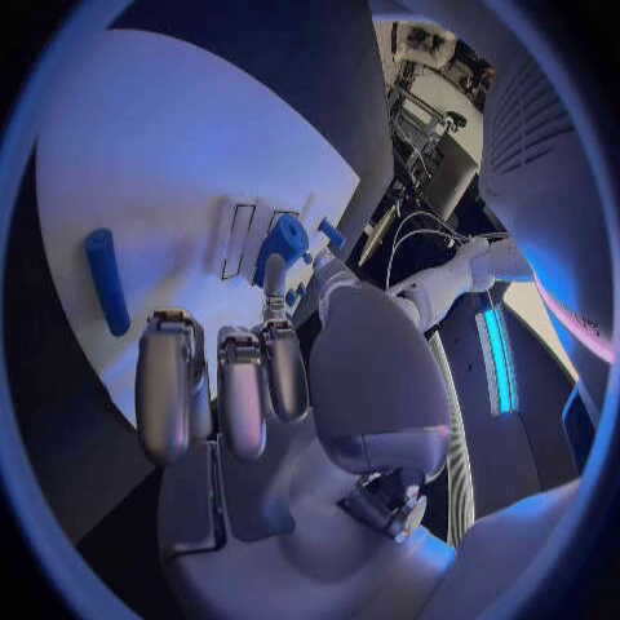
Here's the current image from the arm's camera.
Input: how far away is the point at <213, 339> from the camera in this shot
(in m) Answer in a sentence.
Output: It's about 0.190 metres away.
Input: Out of the point at <394, 190> and the point at <412, 159>, which is closer in? Tell me briefly.
Output: the point at <394, 190>
Input: Is the point at <198, 182> more distant from the camera than 0.2 metres? Reply YES or NO.
Output: NO
Input: Is the point at <442, 176> nearer to the camera than the point at <234, 190>, or the other way round? Tell me briefly.
Output: The point at <234, 190>, it seems.
Input: How far is the point at <204, 270> from where the picture was taken? (in m) Tell me briefly.
Output: Approximately 0.124 metres.
Input: How far off is the point at <198, 182> from the point at <394, 190>? (in m) Tell me briefly.
Output: approx 0.810 metres
